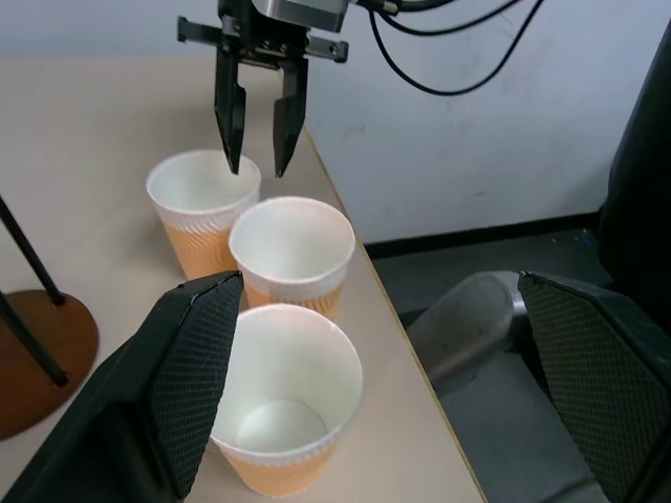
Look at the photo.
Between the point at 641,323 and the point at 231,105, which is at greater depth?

point at 231,105

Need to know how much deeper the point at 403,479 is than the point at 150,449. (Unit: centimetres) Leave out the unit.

16.8

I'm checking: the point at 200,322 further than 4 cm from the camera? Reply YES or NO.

YES.

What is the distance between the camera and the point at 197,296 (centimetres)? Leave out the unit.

7.6

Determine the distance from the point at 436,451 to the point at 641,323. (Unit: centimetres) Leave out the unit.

20.2

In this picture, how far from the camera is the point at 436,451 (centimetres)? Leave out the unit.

24.1

